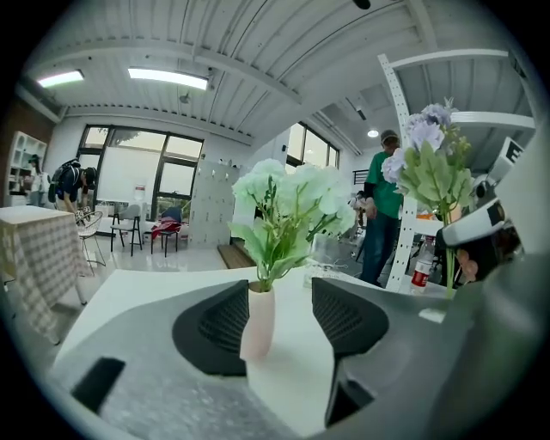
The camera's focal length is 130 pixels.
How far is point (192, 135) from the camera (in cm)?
245.3
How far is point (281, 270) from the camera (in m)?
0.144
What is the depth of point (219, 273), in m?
0.391
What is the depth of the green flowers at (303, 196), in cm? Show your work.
True span ~ 12.0 cm
Edges: (245, 240), (337, 171)
Span in the image = sqrt((337 - 245)**2 + (240 - 171)**2) = 115 px
Distance from the camera = focal length * true span / span in the image = 130 * 12.0 / 115 = 13.6 cm
